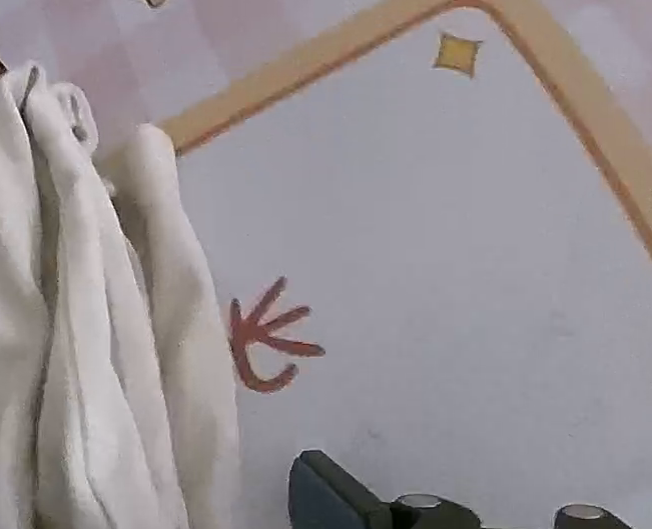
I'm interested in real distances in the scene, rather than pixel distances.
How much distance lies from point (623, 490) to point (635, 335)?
0.107ft

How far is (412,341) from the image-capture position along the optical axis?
0.552 feet

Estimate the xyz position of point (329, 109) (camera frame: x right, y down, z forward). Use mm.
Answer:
(2, -41, 198)

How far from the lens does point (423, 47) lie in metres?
0.196

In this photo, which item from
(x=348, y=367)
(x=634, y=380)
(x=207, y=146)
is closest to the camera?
(x=634, y=380)

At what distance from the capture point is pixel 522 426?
0.154 m

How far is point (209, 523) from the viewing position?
14.1 cm

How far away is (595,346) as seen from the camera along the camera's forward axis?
0.155 metres

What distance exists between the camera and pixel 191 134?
8.22 inches

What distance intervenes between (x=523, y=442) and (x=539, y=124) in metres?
0.075

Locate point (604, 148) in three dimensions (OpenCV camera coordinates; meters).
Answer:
(0.068, -0.027, 0.170)

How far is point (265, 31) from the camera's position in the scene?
0.215 meters

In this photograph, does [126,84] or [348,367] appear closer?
[348,367]

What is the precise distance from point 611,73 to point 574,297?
0.059 meters

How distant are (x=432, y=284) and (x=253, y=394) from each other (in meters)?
0.049

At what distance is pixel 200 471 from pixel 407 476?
4.5 cm

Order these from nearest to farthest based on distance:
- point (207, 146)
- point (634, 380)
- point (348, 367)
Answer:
point (634, 380)
point (348, 367)
point (207, 146)

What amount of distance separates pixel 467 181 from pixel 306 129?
1.83 inches

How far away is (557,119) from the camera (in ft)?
0.579

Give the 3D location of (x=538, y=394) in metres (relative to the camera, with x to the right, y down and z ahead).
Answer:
(0.047, 0.027, 0.155)

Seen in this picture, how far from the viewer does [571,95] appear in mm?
178

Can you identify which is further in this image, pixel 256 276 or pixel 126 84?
pixel 126 84
